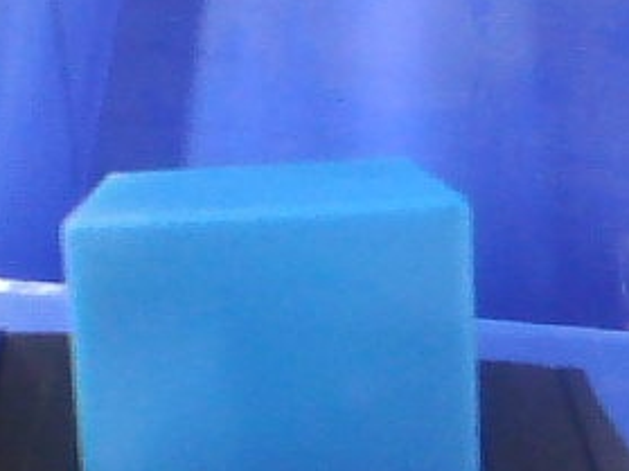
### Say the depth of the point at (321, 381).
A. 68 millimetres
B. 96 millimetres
B. 96 millimetres

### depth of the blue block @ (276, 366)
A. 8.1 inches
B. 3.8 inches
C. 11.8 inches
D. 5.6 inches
B. 3.8 inches

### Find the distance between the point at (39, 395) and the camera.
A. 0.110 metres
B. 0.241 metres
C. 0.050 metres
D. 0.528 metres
A. 0.110 metres

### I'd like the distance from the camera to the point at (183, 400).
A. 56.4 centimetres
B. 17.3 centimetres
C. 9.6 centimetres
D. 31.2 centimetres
C. 9.6 centimetres

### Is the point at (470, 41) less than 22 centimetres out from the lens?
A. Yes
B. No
B. No

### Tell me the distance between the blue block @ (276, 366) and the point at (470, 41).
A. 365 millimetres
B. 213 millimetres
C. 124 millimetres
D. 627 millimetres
A. 365 millimetres

